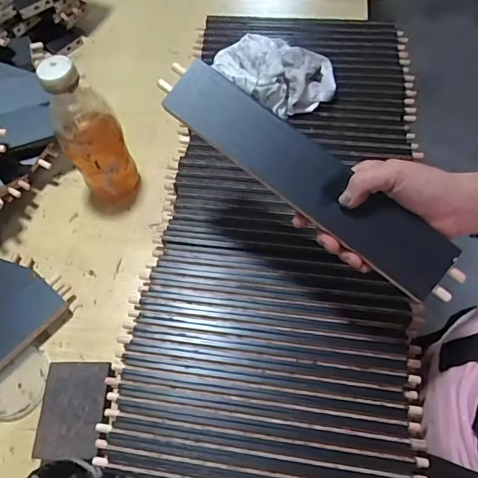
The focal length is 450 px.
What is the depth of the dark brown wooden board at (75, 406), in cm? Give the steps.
Edge pixels: (82, 362), (62, 458)
Real span ≈ 10.6 cm
Apparent span = √((82 − 62)² + (458 − 362)²) = 98 px
Distance = focal length × real span ÷ apparent span = 450 × 10.6 ÷ 98 = 48.7 cm
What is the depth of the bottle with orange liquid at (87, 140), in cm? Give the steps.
Edge pixels: (50, 56), (126, 205)
Real span ≈ 20.5 cm
Apparent span = √((126 − 50)² + (205 − 56)²) = 167 px
Distance = focal length × real span ÷ apparent span = 450 × 20.5 ÷ 167 = 55.2 cm
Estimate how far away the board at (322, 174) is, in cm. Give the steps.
Edge pixels: (175, 65), (462, 281)
Real span ≈ 31.6 cm
Apparent span = √((462 − 175)² + (281 − 65)²) = 359 px
Distance = focal length × real span ÷ apparent span = 450 × 31.6 ÷ 359 = 39.6 cm
